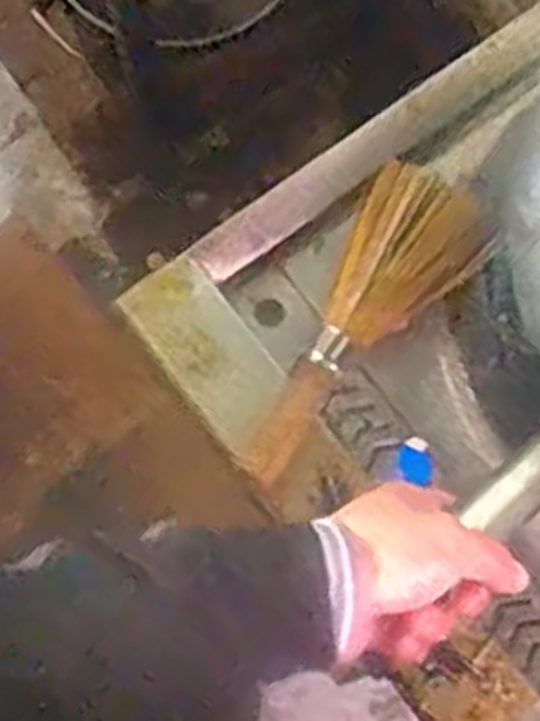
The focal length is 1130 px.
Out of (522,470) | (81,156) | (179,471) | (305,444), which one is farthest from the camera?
(81,156)

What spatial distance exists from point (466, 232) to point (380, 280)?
72mm

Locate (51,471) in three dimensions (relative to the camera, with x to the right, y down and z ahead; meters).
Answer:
(-0.301, 0.155, 1.560)

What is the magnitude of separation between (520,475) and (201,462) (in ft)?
3.059

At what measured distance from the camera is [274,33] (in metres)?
1.601

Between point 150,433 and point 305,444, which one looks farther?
point 150,433

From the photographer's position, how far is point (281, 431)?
778mm

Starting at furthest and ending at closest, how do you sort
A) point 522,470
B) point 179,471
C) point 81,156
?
point 81,156 > point 179,471 > point 522,470

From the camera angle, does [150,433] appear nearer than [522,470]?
No

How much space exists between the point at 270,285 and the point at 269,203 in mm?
64

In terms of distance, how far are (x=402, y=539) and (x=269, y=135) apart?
3.880ft

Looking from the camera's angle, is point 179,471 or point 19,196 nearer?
point 179,471

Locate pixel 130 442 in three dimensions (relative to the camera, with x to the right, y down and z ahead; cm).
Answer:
(-19.2, 11.4, 155.3)

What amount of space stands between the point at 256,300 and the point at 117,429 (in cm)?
71.3

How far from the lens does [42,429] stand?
1.582 metres

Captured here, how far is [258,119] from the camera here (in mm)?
1635

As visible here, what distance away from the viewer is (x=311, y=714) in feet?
4.779

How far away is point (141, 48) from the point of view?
1.637 metres

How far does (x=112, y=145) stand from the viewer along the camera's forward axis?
1.677 meters

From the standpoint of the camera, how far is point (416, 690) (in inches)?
29.94

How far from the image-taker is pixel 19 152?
5.659ft

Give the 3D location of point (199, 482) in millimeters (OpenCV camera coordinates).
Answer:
(-95, 166, 1518)

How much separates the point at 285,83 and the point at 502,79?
2.495 ft
